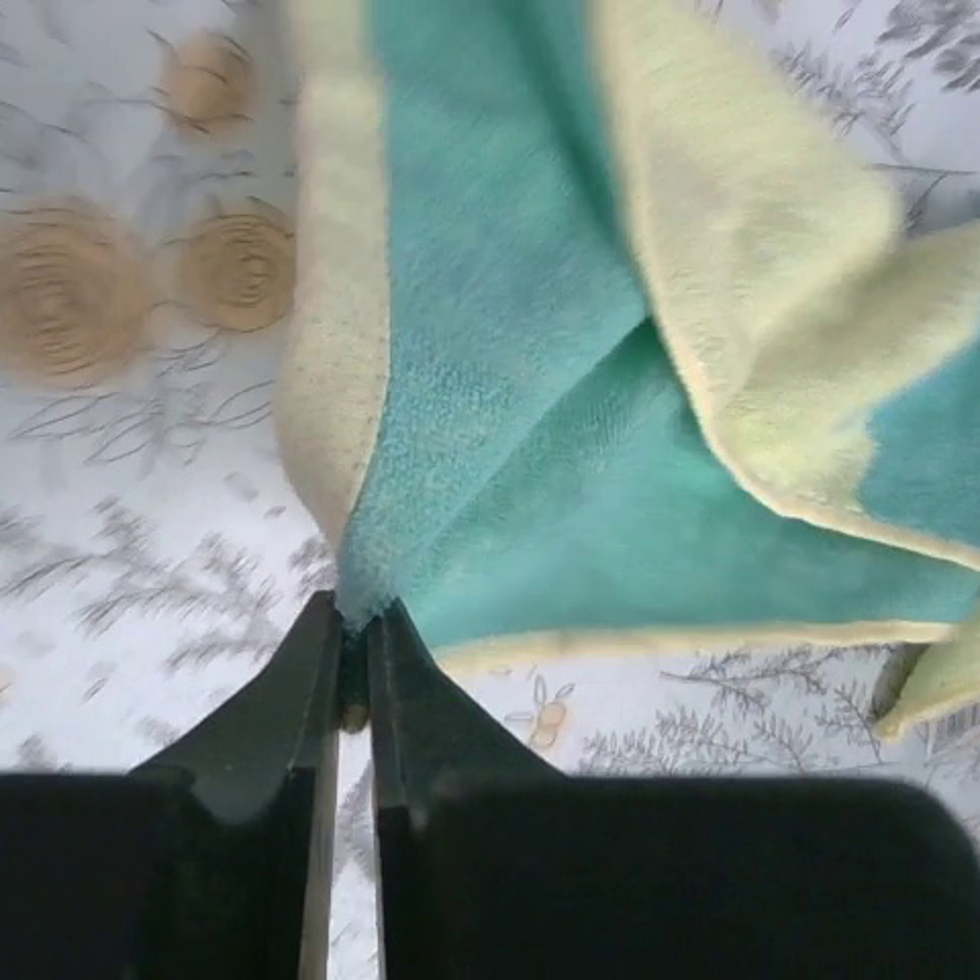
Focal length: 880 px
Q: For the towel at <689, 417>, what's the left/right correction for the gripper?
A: 86 millimeters to the right.
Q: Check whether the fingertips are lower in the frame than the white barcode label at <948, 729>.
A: No.
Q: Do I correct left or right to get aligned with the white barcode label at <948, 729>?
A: Right.
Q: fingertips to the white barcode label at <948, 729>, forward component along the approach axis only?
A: About 74 millimeters.
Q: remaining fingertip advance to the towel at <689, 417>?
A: About 85 millimeters.
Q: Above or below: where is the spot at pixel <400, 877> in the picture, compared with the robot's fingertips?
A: Below.
